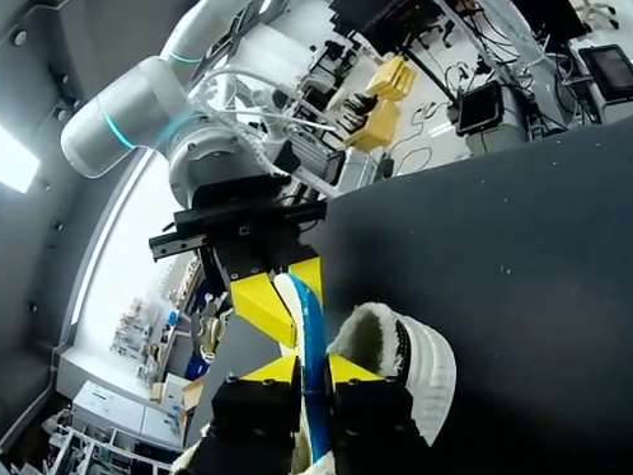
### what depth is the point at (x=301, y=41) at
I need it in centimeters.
Its depth is about 508.6 centimeters.

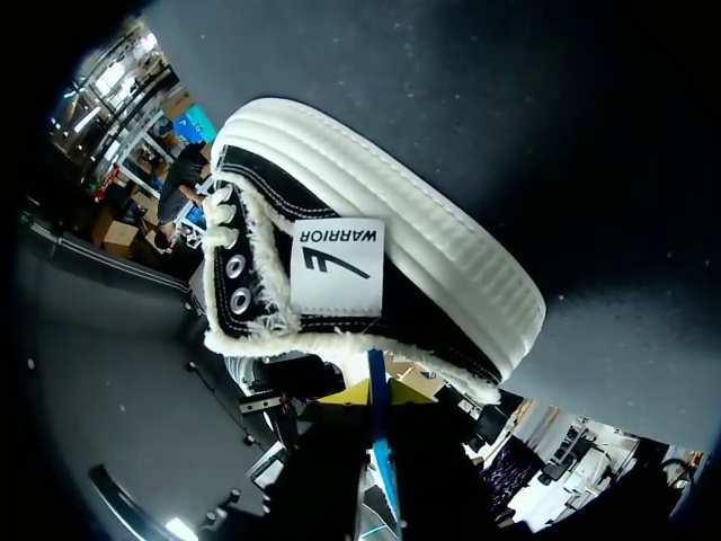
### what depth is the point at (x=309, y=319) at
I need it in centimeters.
Its depth is about 8.7 centimeters.

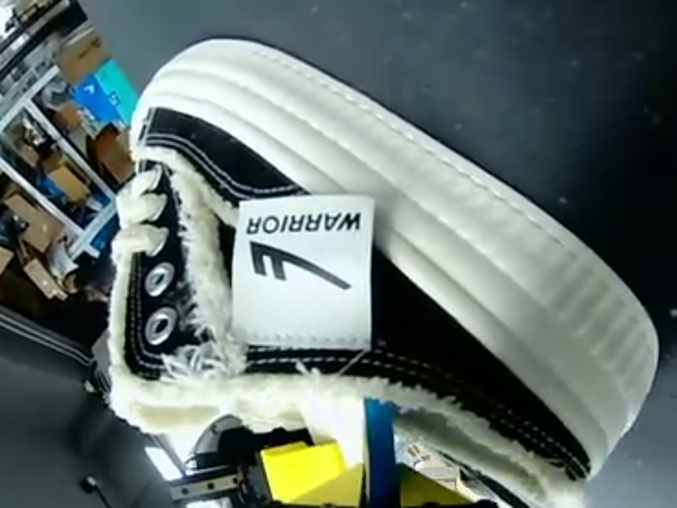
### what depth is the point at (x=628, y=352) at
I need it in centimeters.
Its depth is about 7.1 centimeters.

